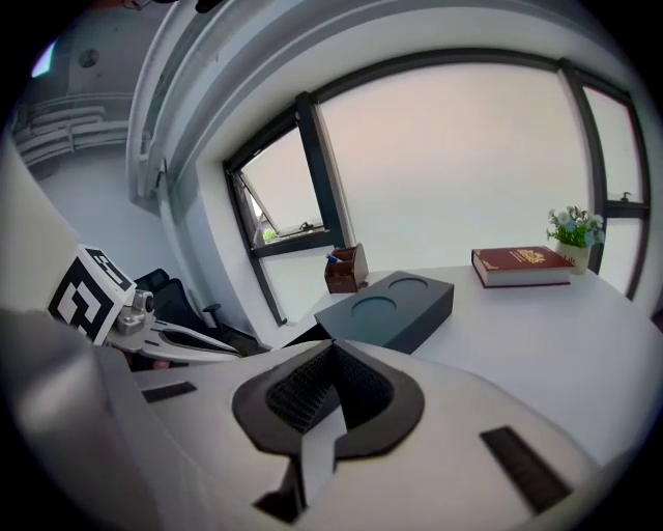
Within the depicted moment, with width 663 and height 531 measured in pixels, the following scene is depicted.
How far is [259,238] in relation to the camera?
136.2 cm

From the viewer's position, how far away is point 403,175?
2.220 ft

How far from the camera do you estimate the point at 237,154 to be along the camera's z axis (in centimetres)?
100.3

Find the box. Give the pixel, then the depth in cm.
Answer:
(390, 306), 25.9 cm

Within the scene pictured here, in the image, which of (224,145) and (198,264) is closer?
(224,145)

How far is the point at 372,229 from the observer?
0.851 metres

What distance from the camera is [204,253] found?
1232 millimetres

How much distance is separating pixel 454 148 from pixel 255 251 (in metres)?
1.526

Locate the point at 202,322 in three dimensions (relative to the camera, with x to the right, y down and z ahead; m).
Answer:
(-1.158, 0.506, 1.091)

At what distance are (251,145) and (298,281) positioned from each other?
1127 millimetres

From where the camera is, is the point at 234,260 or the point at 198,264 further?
the point at 198,264

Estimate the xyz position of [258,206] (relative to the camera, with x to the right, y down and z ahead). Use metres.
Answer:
(-0.716, -0.543, 1.347)

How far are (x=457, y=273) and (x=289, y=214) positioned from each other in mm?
1224

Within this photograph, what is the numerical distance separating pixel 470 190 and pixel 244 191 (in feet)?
5.328

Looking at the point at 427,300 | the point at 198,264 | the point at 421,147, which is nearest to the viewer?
the point at 427,300

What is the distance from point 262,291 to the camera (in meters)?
1.413

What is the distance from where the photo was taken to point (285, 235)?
142.2 centimetres

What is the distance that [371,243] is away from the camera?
0.884m
